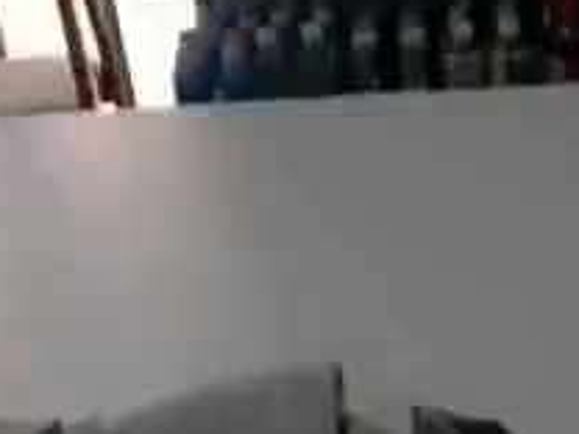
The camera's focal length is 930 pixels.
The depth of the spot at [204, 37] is 158.7 cm.
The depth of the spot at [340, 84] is 147.0 cm.
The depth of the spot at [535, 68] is 138.8 cm.
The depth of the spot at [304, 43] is 146.7 cm.
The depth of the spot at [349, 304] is 47.4 cm.
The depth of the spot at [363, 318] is 46.1 cm.
